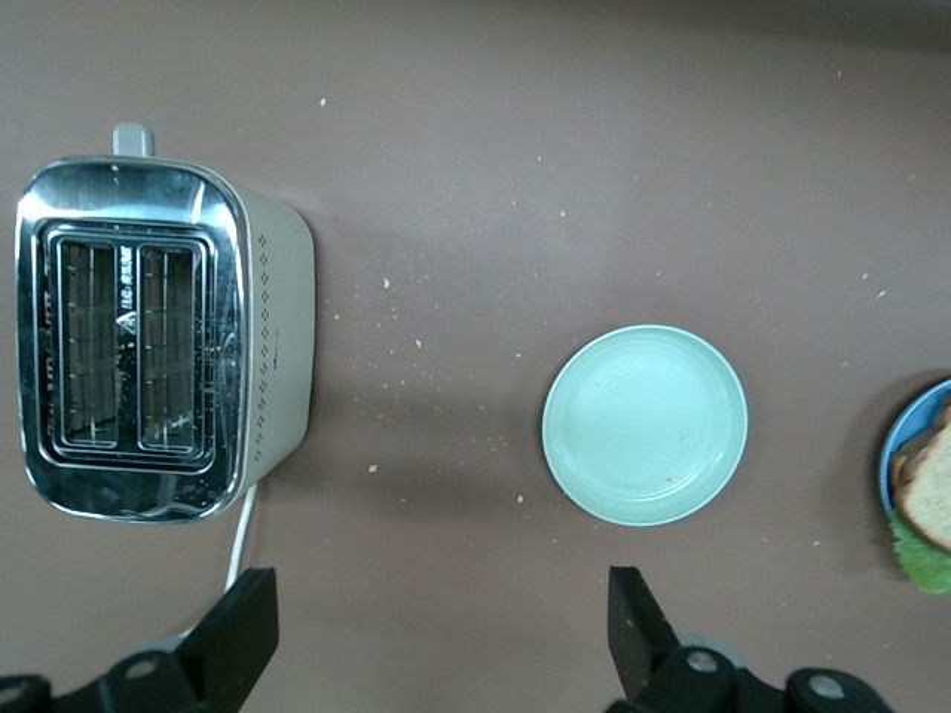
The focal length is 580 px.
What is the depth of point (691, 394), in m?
0.565
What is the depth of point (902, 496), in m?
0.543
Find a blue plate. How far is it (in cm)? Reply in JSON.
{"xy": [645, 407], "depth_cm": 56.8}
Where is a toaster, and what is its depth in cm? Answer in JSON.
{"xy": [167, 275], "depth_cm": 39.8}
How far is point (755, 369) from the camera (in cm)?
56.9
